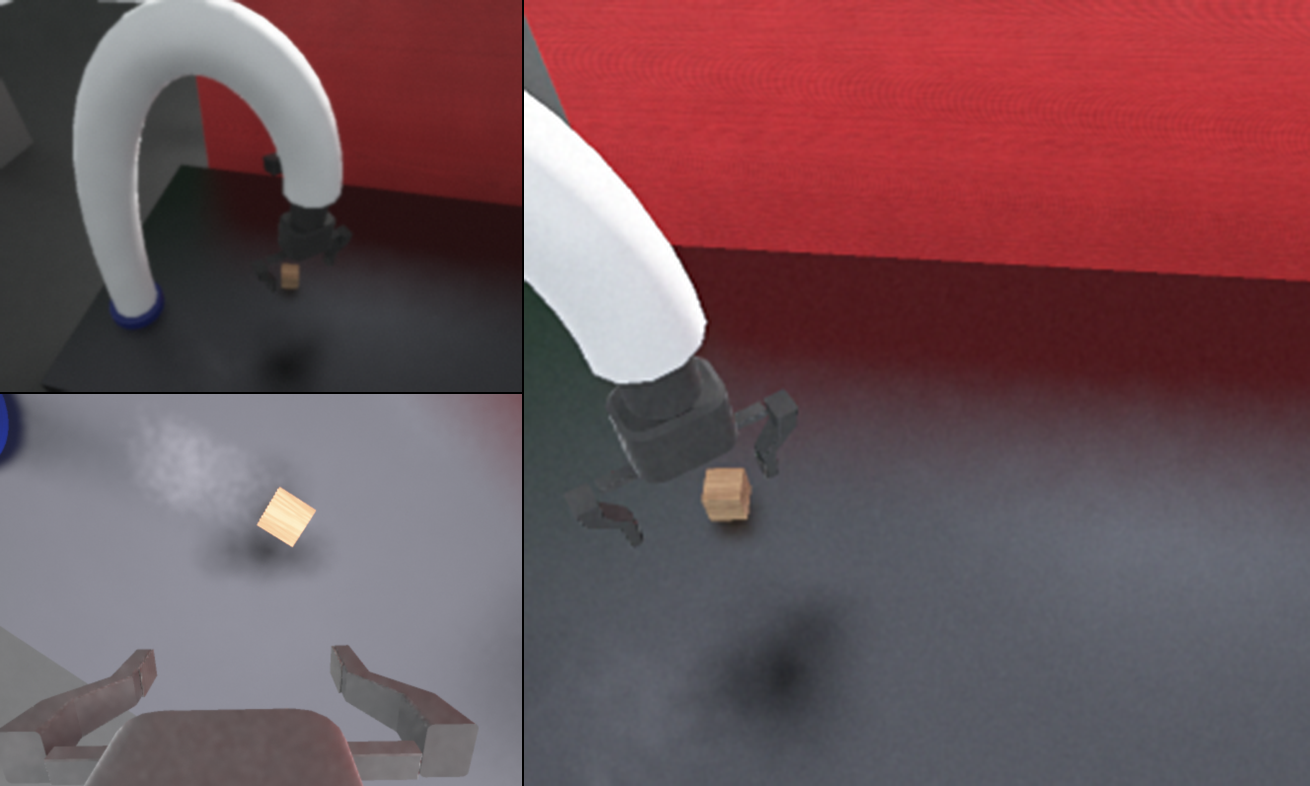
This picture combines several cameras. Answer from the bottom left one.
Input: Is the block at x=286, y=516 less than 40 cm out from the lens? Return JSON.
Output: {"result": true}
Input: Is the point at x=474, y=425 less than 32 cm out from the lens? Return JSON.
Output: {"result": true}
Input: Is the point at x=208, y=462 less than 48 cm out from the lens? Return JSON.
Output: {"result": true}
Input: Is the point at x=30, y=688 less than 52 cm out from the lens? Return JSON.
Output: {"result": false}
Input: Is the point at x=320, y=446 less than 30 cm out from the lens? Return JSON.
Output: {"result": true}
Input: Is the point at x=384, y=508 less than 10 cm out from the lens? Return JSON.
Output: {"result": false}
